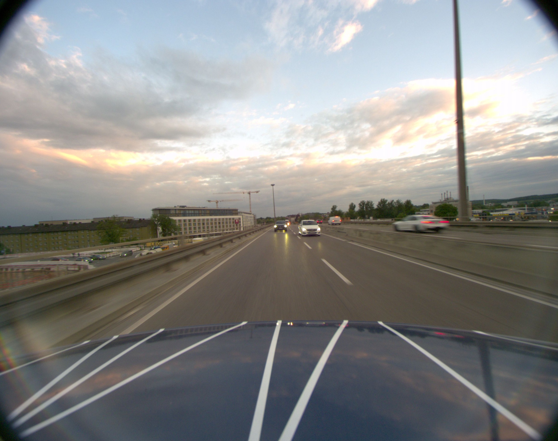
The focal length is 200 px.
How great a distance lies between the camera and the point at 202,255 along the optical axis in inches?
325

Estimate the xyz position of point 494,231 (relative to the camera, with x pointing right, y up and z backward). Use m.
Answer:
(14.75, -0.60, -13.50)

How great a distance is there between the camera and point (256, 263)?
7.73m

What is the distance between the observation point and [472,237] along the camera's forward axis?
12.2 metres

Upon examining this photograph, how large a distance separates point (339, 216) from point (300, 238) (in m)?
27.7

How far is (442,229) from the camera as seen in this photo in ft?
43.7

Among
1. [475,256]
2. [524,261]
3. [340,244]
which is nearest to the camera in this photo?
[524,261]

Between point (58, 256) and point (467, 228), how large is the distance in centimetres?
10497

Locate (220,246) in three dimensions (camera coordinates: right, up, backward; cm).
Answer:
(-324, -128, -1075)

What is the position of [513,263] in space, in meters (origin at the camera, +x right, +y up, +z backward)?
(5.60, -0.98, -4.69)

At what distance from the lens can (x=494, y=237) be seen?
1190 cm

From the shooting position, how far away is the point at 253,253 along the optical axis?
10.1 m

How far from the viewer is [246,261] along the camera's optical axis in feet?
26.8

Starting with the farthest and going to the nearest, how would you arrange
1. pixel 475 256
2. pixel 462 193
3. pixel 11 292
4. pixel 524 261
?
pixel 11 292
pixel 462 193
pixel 475 256
pixel 524 261

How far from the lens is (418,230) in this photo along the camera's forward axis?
1552 centimetres

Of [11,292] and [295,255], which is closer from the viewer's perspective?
[295,255]

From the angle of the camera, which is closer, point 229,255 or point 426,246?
point 426,246

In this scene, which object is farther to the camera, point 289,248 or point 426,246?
point 289,248

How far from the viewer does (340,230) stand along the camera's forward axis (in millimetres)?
18770

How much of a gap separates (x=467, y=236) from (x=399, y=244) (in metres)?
7.44

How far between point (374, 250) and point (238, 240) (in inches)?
382

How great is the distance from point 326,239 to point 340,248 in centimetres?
479

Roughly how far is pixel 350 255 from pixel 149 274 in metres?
7.43
